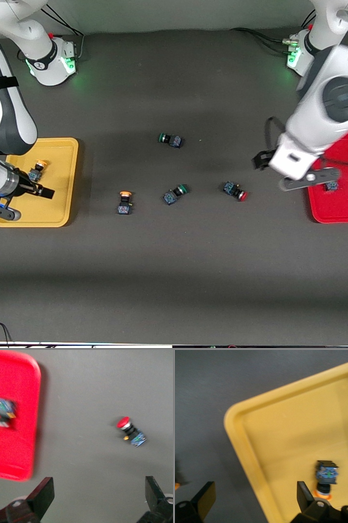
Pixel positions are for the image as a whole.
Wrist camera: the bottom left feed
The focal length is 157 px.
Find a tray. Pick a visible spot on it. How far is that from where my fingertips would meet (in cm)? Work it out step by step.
Where the fingertips would meet: at (100, 486), depth ≈ 16.4 cm
Tray: at (8, 450), depth ≈ 44.0 cm
Forward = object depth − fingertip depth = 44.0 − 16.4 = 27.6 cm
Right of the fingertips ≈ -27.8 cm
Down from the fingertips ≈ 0.1 cm
Straight-line distance = √(forward² + right² + down²) = √(27.6² + (-27.8)² + 0.1²) = 39.2 cm
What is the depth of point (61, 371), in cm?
38.4
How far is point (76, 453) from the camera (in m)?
0.440
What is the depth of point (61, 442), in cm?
43.2
